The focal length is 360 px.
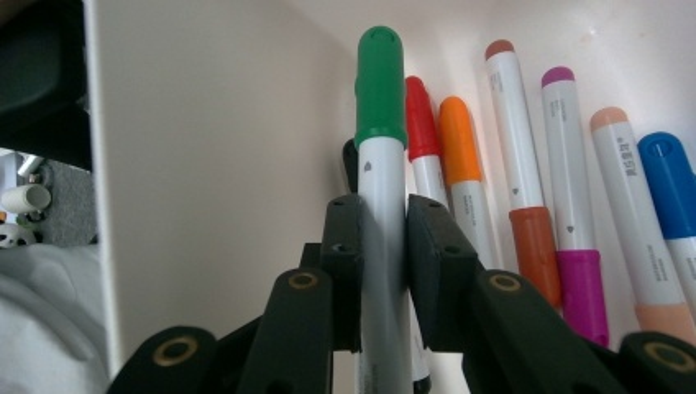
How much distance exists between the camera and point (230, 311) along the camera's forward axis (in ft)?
0.318

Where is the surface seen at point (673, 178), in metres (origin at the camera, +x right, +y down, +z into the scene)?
(0.137, -0.008, 0.149)

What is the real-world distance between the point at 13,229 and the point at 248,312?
56.42 inches

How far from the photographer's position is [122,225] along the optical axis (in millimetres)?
71

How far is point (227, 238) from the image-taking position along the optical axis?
102 mm

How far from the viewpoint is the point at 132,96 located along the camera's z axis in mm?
81

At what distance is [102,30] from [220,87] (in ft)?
0.128

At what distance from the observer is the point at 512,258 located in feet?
0.565

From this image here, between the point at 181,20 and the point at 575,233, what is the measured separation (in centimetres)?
17.1

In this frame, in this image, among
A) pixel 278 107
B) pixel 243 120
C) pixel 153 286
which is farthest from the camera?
pixel 278 107

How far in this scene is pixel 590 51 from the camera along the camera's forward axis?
17.7cm

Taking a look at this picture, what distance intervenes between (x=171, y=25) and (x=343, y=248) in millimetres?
80

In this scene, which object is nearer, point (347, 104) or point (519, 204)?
point (519, 204)

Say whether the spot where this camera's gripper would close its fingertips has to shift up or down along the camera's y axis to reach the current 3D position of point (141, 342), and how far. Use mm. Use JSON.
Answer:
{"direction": "down", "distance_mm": 17}

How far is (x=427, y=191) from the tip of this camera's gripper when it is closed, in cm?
7.4

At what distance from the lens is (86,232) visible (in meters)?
1.121

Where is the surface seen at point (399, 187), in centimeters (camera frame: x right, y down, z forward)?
(1.5, -0.3, 10.4)

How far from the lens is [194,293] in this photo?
0.085 m

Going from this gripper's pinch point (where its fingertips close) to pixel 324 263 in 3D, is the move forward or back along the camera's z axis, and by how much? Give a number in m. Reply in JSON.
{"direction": "back", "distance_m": 0.039}

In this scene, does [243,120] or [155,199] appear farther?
[243,120]

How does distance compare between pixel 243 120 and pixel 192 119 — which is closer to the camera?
pixel 192 119

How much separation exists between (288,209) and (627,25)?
0.178 m

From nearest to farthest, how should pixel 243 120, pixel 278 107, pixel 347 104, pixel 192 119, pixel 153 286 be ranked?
pixel 153 286
pixel 192 119
pixel 243 120
pixel 278 107
pixel 347 104

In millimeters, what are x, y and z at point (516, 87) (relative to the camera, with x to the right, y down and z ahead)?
(83, -54, 176)

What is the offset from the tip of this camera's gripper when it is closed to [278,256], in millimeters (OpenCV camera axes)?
(-34, 15, 16)

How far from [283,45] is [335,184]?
0.075m

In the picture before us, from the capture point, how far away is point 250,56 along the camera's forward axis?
13.4cm
